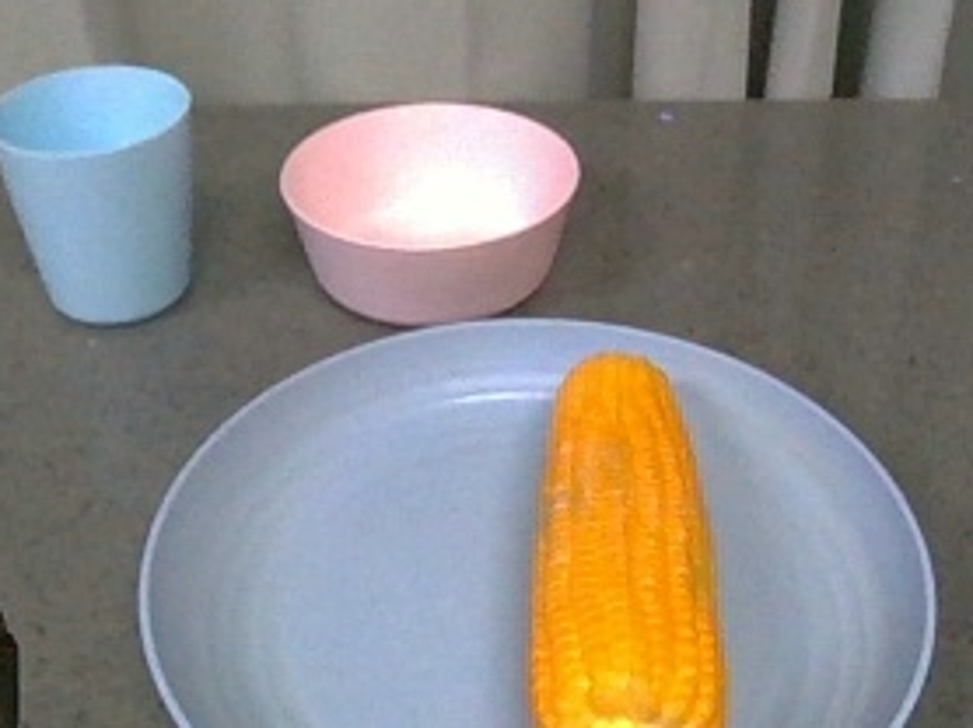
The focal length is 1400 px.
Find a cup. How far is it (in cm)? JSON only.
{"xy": [134, 187], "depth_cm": 51.2}
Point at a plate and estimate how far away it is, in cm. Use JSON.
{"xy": [344, 537], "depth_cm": 43.6}
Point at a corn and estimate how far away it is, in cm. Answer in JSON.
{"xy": [624, 649], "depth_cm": 34.0}
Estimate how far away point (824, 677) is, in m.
0.381
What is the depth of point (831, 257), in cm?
58.5
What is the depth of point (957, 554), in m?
0.436
